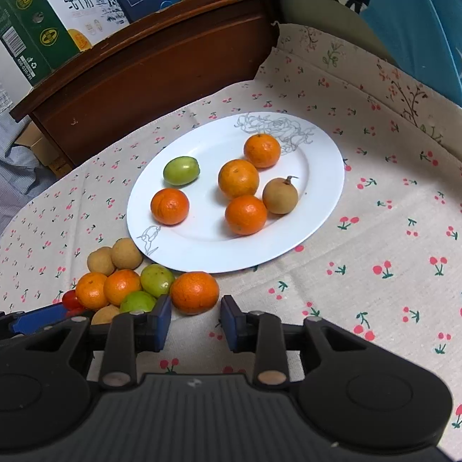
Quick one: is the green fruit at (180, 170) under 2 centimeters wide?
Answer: No
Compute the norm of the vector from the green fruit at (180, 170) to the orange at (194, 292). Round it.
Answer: 13 centimeters
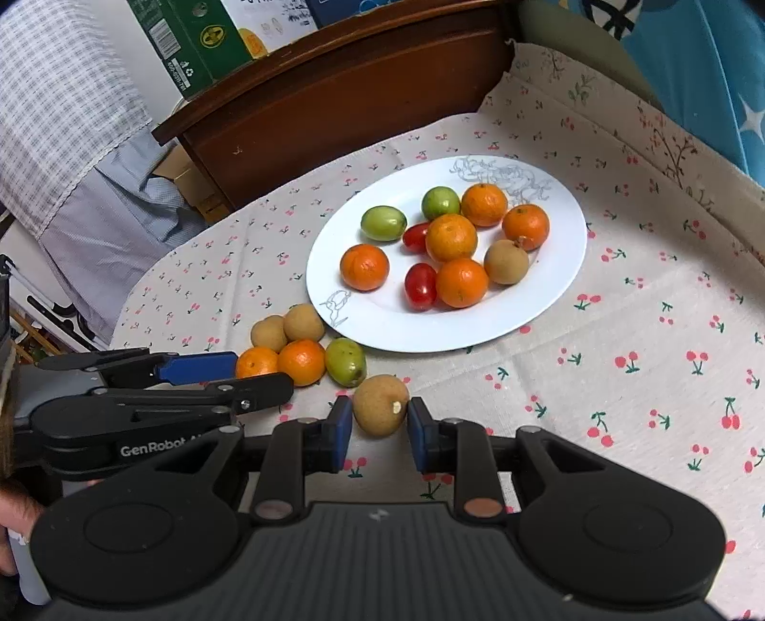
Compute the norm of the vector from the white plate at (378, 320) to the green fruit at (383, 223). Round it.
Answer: 8 centimeters
